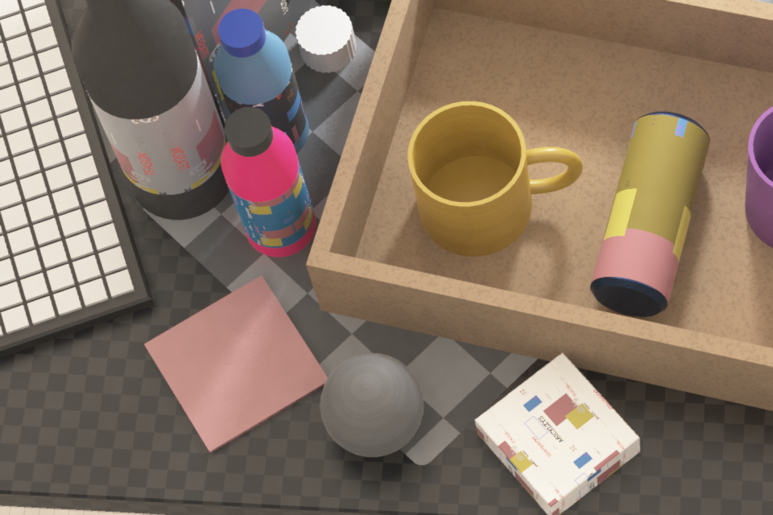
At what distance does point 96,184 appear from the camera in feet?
5.639

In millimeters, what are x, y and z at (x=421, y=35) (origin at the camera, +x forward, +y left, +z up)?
(1744, -25, 159)

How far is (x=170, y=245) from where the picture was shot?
1.712m

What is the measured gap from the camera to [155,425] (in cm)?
165.5

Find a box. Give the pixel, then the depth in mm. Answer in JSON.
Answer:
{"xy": [557, 435], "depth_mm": 1591}

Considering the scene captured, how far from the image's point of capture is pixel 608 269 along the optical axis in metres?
1.611

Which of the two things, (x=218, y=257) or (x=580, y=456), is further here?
(x=218, y=257)

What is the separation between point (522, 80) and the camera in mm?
1733

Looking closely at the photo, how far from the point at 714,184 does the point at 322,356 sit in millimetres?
295

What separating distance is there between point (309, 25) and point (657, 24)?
0.248 metres

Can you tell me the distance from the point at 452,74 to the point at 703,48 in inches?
7.03

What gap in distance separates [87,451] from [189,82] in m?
0.265

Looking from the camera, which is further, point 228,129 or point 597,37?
point 597,37

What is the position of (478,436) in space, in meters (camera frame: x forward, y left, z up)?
(1.626, -0.061, -0.119)

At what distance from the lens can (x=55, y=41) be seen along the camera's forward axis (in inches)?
69.79

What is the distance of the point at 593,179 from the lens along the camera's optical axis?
1.694m

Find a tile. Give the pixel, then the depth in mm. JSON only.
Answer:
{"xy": [236, 364], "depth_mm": 1664}

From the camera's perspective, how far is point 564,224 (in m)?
1.682
